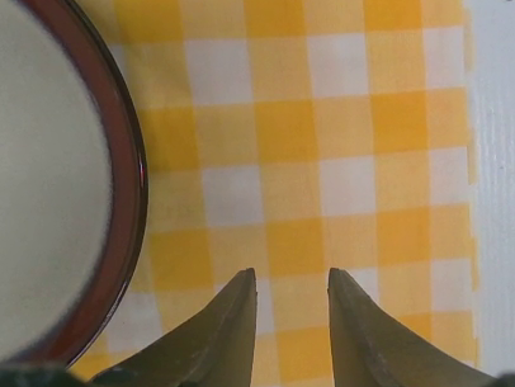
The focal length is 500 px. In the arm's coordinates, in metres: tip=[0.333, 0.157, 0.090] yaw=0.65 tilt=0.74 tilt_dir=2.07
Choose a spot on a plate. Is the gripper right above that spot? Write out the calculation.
Plate: at (19, 180)
Spot straight below the gripper: (273, 237)
Error right in the image ≈ -0.101 m
Error up in the image ≈ 0.027 m
Image right, in the arm's axes = (cos(yaw), sin(yaw)) = (cos(0.65), sin(0.65)) = (0.796, 0.605)
Image up, in the arm's axes = (-sin(yaw), cos(yaw)) = (-0.605, 0.796)
Move = error right × image right + error up × image up = -0.101 × (0.796, 0.605) + 0.027 × (-0.605, 0.796) = (-0.097, -0.040) m
New position = tip + move = (0.333, 0.157) + (-0.097, -0.040) = (0.236, 0.117) m
Distance to move = √((-0.097)² + (-0.040)²) = 0.105 m
Lined up (within 0.02 m)? 0.105 ≥ 0.02, so no
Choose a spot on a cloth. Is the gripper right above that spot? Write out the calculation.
Cloth: at (287, 43)
Spot straight below the gripper: (273, 237)
Error right in the image ≈ 0.007 m
Error up in the image ≈ 0.082 m
Image right, in the arm's axes = (cos(yaw), sin(yaw)) = (cos(0.65), sin(0.65)) = (0.796, 0.605)
Image up, in the arm's axes = (-sin(yaw), cos(yaw)) = (-0.605, 0.796)
Move = error right × image right + error up × image up = 0.007 × (0.796, 0.605) + 0.082 × (-0.605, 0.796) = (-0.044, 0.070) m
New position = tip + move = (0.333, 0.157) + (-0.044, 0.070) = (0.289, 0.227) m
Distance to move = √((-0.044)² + 0.070²) = 0.083 m
Lined up (within 0.02 m)? 0.083 ≥ 0.02, so no
